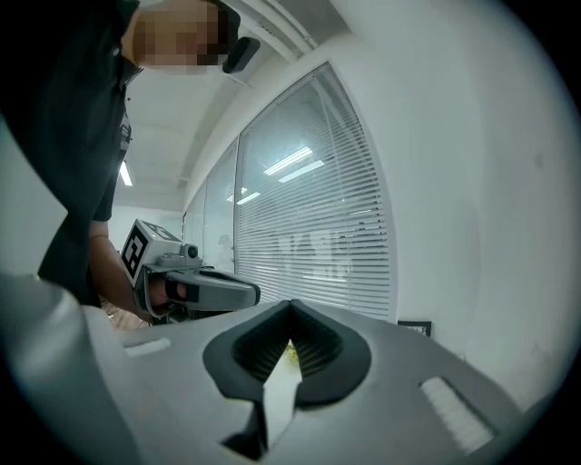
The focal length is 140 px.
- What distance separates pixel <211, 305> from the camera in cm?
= 12.5
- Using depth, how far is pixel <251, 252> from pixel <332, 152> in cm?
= 84.5
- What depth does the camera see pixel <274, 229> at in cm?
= 84.4
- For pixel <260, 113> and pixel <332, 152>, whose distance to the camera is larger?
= pixel <260, 113>
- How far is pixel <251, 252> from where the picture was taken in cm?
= 100.0
